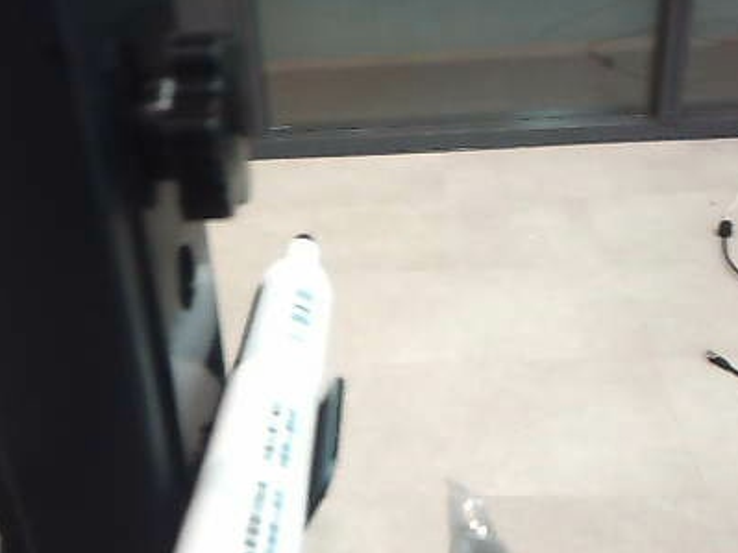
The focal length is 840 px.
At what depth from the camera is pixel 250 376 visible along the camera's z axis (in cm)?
12.8

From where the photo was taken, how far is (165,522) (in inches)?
4.14

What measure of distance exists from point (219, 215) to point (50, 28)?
2.9 centimetres

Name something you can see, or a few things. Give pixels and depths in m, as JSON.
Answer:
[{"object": "black bracket", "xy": [191, 141], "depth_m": 0.086}, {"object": "pen", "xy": [265, 457], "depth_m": 0.113}]

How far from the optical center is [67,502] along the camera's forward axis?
10.3cm

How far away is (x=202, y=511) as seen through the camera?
0.344 ft

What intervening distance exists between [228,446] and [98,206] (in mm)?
44

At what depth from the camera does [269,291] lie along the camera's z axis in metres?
0.152

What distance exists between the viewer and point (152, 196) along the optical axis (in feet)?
0.296

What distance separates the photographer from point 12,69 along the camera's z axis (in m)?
0.074

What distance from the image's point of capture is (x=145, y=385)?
96 mm

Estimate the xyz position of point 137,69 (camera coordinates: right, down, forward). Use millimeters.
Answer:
(-24, -21, 84)

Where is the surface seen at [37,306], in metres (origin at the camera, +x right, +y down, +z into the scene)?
(-0.035, 0.003, 0.088)

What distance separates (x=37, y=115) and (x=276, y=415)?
6.0cm
